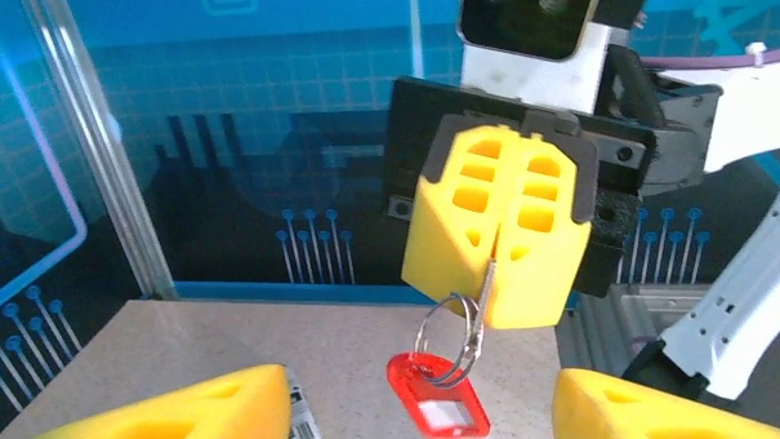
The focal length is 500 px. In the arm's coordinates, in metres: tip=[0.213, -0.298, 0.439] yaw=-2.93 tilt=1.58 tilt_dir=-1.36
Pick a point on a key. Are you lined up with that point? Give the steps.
Key: pixel (481, 316)
Spot straight below the gripper: below the image
Gap right in the image ≈ 0.014 m
Gap up in the image ≈ 0.028 m
Image right, in the arm's axes = (cos(yaw), sin(yaw)) = (cos(-2.93), sin(-2.93)) = (-0.978, -0.210)
Image up, in the arm's axes = (-sin(yaw), cos(yaw)) = (0.210, -0.978)
Move = gap right * image right + gap up * image up = 0.014 * (-0.978, -0.210) + 0.028 * (0.210, -0.978) = (-0.008, -0.030) m
New position = tip + move = (0.213, -0.298) + (-0.008, -0.030) = (0.205, -0.328) m
Distance to move = sqrt((-0.008)^2 + (-0.030)^2) = 0.031 m
Lined up (within 0.02 m)? 0.031 >= 0.02, so no
